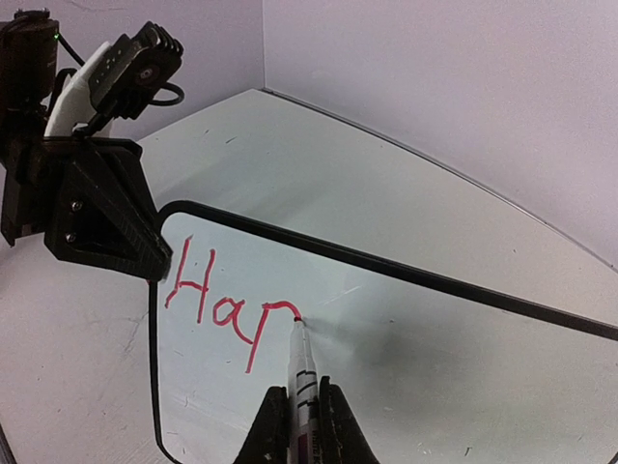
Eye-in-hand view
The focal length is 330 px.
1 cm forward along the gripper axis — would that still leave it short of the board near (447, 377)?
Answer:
yep
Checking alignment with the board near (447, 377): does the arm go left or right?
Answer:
right
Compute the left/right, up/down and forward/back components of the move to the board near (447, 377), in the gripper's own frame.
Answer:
6.2 cm right / 2.6 cm down / 2.4 cm forward
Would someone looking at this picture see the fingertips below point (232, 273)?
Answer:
yep
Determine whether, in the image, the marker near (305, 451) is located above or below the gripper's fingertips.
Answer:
below
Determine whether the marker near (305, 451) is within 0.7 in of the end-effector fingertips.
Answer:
nope
